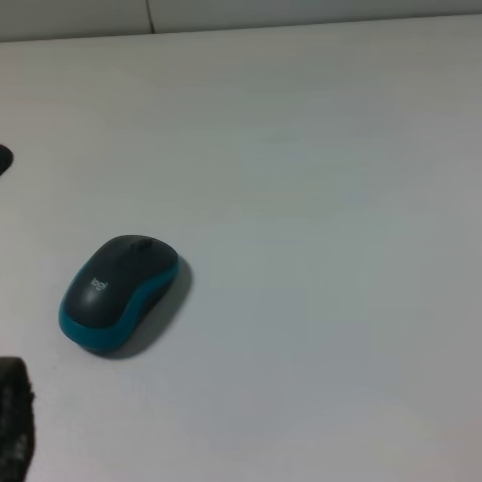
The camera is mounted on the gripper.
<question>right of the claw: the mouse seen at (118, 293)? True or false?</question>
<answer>False.</answer>
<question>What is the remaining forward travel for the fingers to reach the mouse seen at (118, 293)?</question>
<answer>25.8 cm.</answer>
